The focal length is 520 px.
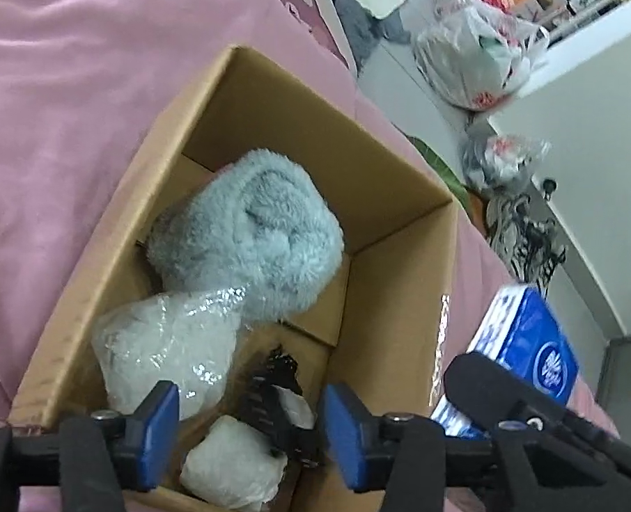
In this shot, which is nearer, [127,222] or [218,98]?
[127,222]

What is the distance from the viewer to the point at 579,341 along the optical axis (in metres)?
1.363

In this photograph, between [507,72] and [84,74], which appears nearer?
[84,74]

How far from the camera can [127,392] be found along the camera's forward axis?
18.1cm

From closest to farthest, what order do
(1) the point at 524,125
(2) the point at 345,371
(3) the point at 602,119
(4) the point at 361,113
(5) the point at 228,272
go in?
(5) the point at 228,272
(2) the point at 345,371
(4) the point at 361,113
(3) the point at 602,119
(1) the point at 524,125

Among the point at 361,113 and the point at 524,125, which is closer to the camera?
the point at 361,113

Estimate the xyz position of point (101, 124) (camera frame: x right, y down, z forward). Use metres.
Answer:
(-0.114, -0.072, 0.256)

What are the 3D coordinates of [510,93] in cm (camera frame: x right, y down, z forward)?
(49.8, -40.7, 119.8)

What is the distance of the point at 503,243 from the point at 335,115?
0.979 m

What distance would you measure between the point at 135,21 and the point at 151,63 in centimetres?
3.3

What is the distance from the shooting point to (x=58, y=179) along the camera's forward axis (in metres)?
0.234

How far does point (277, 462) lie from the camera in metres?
0.217

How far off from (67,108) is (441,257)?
21.1 cm

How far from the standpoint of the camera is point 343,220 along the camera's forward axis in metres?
0.300

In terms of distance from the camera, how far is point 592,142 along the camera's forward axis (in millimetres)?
1134

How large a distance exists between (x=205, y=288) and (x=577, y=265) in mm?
1416

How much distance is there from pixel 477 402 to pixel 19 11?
29.9 cm

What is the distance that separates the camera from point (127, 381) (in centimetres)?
18.0

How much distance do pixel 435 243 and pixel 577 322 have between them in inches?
52.66

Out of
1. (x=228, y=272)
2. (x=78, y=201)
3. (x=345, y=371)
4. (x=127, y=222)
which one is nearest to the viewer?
(x=127, y=222)

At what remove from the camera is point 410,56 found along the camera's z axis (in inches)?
48.90

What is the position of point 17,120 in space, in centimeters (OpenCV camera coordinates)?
(-15.1, -7.2, 22.8)

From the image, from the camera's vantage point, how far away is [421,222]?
0.932ft
